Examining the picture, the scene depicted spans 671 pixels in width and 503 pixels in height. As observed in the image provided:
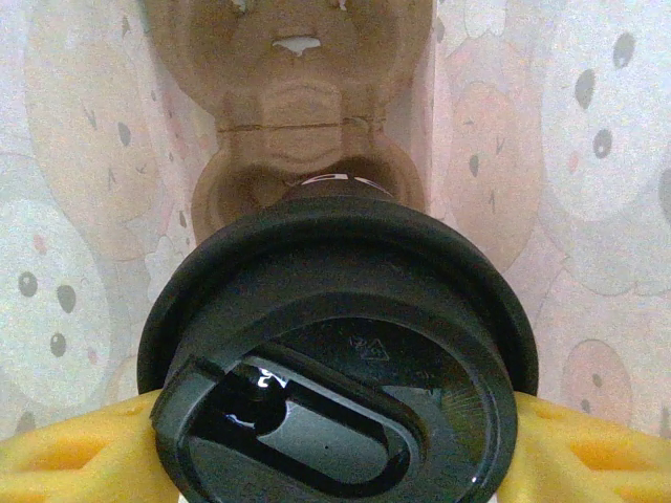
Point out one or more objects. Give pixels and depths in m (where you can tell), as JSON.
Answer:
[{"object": "carrier", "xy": [304, 115]}, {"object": "takeout coffee", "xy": [336, 346], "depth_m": 0.073}]

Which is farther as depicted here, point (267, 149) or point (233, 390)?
point (267, 149)

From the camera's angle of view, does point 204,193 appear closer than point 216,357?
No

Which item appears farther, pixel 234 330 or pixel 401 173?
pixel 401 173

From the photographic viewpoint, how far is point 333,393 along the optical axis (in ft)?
0.241

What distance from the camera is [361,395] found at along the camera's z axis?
74 mm

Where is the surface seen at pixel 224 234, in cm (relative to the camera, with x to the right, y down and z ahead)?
(-2.2, -0.4, 8.1)

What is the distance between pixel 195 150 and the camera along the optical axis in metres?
0.191

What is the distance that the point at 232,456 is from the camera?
75 millimetres

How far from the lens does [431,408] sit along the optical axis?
7.7 cm

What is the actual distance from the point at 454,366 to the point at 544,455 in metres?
0.020

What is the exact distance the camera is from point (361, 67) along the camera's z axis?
18.5 centimetres

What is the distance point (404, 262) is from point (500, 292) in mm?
22

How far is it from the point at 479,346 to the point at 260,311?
0.037 m

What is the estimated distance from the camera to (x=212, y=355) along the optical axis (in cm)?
6.8

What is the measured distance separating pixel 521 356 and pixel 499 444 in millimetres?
20

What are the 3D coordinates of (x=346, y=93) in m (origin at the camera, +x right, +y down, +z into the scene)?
(0.005, -0.072, 0.184)

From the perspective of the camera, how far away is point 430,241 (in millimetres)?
78
